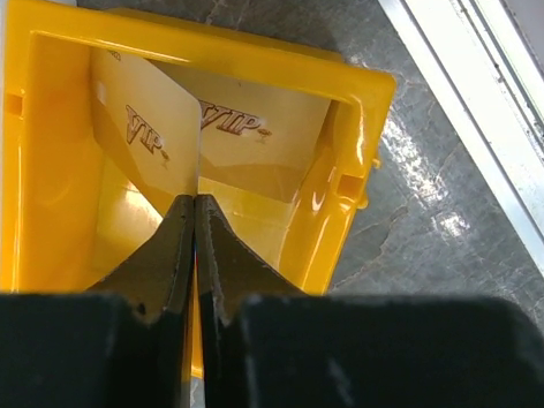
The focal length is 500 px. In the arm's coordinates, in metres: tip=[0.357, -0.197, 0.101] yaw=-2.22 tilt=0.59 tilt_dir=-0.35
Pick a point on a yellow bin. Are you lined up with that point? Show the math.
Yellow bin: at (65, 191)
Going straight down, the gripper lands at: (225, 147)
Offset right in the image ≈ -0.066 m
Offset up in the image ≈ -0.020 m
Image right, in the arm's axes = (cos(yaw), sin(yaw)) = (cos(-2.22), sin(-2.22)) = (-0.605, -0.797)
Image up, in the arm's axes = (-sin(yaw), cos(yaw)) = (0.797, -0.605)
Move = offset right * image right + offset up * image up = -0.066 * (-0.605, -0.797) + (-0.020) * (0.797, -0.605) = (0.024, 0.065) m
Target = tip + move = (0.357, -0.197) + (0.024, 0.065) = (0.381, -0.132) m
Length of the move = sqrt(0.024^2 + 0.065^2) = 0.069 m
Lined up (within 0.02 m)? 0.069 >= 0.02, so no
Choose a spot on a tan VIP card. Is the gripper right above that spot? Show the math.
Tan VIP card: at (146, 111)
Going straight down, the gripper lands at: (225, 147)
Offset right in the image ≈ -0.022 m
Offset up in the image ≈ 0.022 m
Image right, in the arm's axes = (cos(yaw), sin(yaw)) = (cos(-2.22), sin(-2.22)) = (-0.605, -0.797)
Image up, in the arm's axes = (-sin(yaw), cos(yaw)) = (0.797, -0.605)
Move = offset right * image right + offset up * image up = -0.022 * (-0.605, -0.797) + 0.022 * (0.797, -0.605) = (0.031, 0.004) m
Target = tip + move = (0.357, -0.197) + (0.031, 0.004) = (0.388, -0.193) m
Length of the move = sqrt(0.031^2 + 0.004^2) = 0.031 m
Lined up (within 0.02 m)? 0.031 >= 0.02, so no
